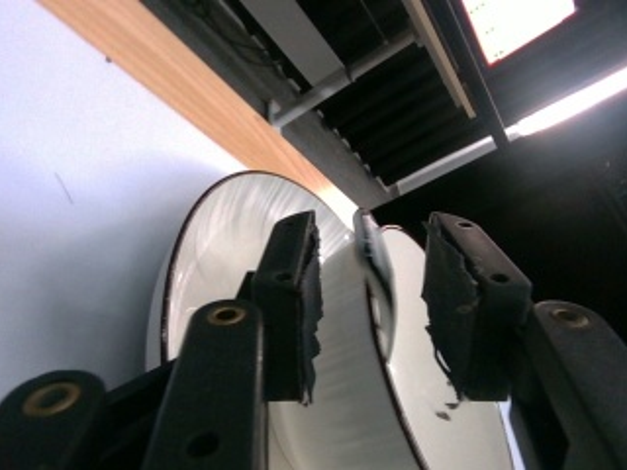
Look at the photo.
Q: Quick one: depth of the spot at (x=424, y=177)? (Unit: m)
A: 2.66
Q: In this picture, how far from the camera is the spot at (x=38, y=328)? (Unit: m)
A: 0.12
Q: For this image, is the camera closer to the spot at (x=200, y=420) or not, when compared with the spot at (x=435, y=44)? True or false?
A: true
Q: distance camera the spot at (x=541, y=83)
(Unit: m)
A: 2.22
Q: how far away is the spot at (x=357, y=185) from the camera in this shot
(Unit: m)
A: 2.37
